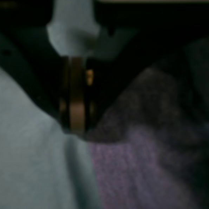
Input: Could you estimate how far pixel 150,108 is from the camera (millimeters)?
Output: 138
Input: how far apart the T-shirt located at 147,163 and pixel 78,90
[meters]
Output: 0.069
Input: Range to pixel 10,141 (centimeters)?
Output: 9.8
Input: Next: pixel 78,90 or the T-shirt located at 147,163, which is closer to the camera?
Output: pixel 78,90
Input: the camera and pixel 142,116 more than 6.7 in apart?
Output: nope
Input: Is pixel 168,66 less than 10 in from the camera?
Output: yep
